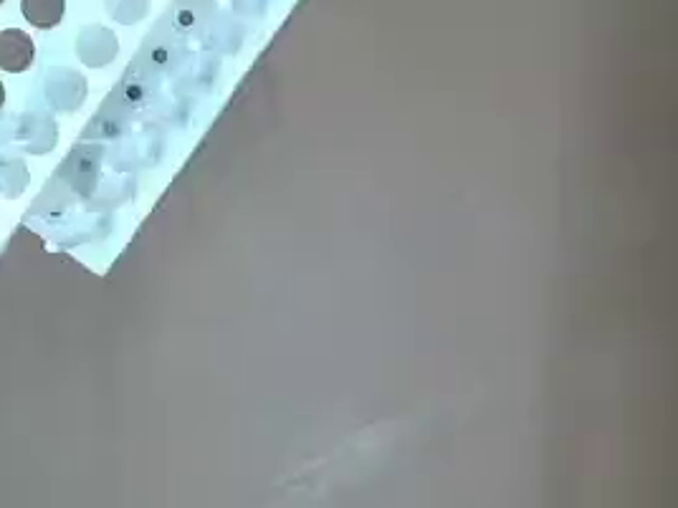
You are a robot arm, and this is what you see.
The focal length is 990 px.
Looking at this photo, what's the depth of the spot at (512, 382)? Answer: Approximately 0.615 meters
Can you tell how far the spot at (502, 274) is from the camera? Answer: Approximately 0.606 meters
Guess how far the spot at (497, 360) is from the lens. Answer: Approximately 0.615 meters
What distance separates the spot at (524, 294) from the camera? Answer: Approximately 0.606 meters
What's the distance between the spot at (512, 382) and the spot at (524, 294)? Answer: Approximately 0.058 meters
